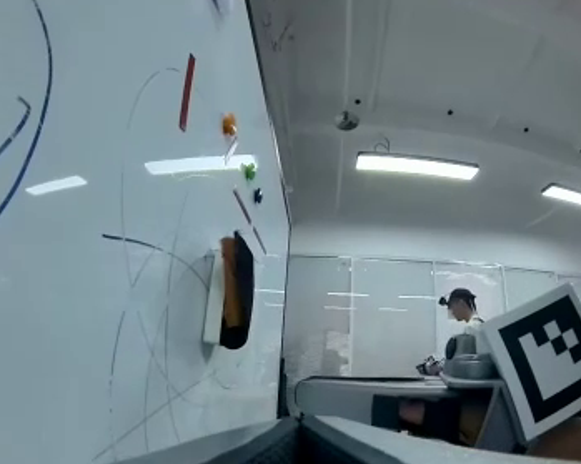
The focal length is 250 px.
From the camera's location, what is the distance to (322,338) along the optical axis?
2.830 metres

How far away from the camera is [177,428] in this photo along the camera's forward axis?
0.171 meters

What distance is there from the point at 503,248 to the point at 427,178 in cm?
159.0

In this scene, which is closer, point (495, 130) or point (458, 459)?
point (458, 459)

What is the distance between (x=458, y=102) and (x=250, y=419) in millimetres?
3450

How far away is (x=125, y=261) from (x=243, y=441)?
5.15 inches

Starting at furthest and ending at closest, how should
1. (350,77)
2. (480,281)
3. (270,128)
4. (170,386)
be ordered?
(480,281) → (350,77) → (270,128) → (170,386)

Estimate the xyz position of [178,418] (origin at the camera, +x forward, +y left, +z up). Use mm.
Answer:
(177, 105, -165)

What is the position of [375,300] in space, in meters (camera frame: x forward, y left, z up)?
(2.973, -1.072, -0.826)

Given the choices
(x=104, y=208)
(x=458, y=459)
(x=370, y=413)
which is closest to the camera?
(x=458, y=459)

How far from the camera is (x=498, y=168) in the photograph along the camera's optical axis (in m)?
2.903

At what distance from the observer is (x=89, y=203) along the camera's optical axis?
11.8 centimetres

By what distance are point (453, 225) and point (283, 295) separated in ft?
11.133

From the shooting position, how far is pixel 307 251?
11.017ft

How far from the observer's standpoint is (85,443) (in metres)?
0.082

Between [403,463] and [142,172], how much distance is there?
0.210 m

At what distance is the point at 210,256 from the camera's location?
11.06 inches

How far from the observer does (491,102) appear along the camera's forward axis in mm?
2387

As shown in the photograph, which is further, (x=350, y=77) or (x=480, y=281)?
(x=480, y=281)

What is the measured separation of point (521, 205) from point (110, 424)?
481.5cm

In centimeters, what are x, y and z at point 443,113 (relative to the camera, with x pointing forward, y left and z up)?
(268.1, -174.0, 145.6)

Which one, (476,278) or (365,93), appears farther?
(476,278)

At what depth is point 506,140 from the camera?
2.655 m
